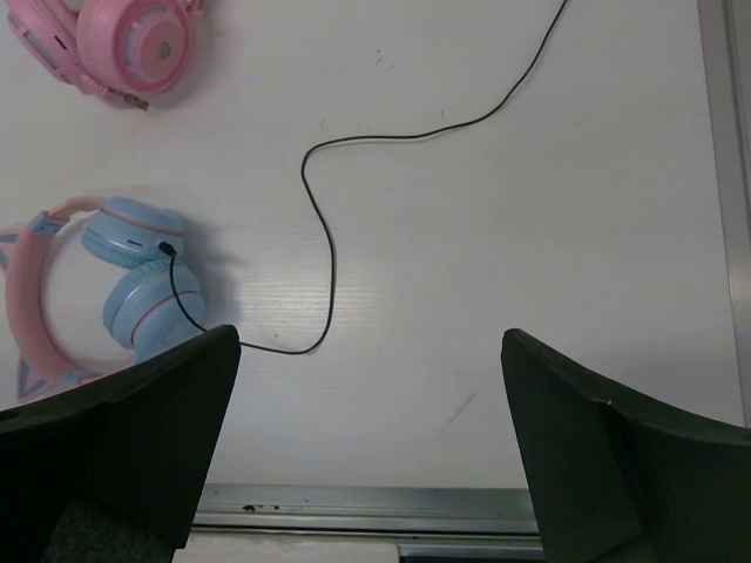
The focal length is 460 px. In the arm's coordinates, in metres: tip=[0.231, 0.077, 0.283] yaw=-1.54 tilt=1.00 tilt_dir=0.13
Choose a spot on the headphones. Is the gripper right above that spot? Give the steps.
Headphones: pixel (121, 49)
Where the gripper would land: (429, 336)
Gap right in the image ≈ -0.258 m
Gap up in the image ≈ 0.246 m
Image right, in the arm's axes = (cos(yaw), sin(yaw)) = (cos(-1.54), sin(-1.54)) = (0.031, -1.000)
Image up, in the arm's axes = (-sin(yaw), cos(yaw)) = (1.000, 0.031)
Move = gap right · image right + gap up · image up = -0.258 · (0.031, -1.000) + 0.246 · (1.000, 0.031) = (0.238, 0.266) m
New position = tip + move = (0.231, 0.077) + (0.238, 0.266) = (0.469, 0.343) m
Length of the move = √(0.238² + 0.266²) = 0.357 m
Lined up (within 0.02 m)? 0.357 ≥ 0.02, so no
